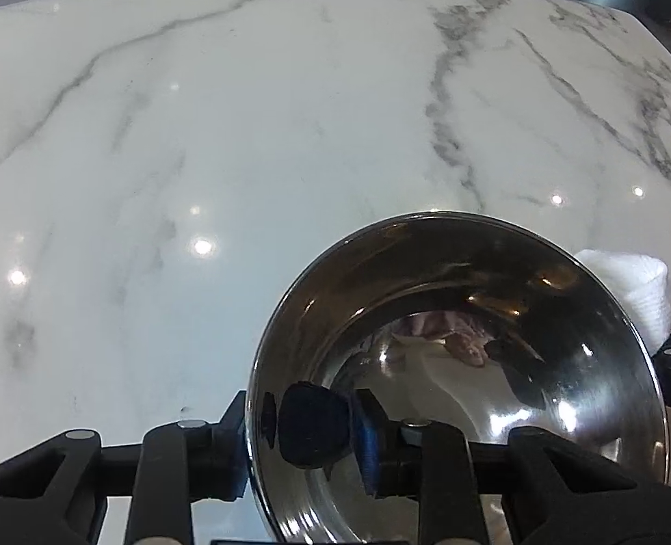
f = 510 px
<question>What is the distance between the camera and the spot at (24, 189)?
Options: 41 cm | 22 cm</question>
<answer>22 cm</answer>
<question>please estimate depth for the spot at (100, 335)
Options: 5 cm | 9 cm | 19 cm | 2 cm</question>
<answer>19 cm</answer>
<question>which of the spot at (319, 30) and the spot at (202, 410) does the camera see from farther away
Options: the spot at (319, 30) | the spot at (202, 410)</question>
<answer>the spot at (319, 30)</answer>
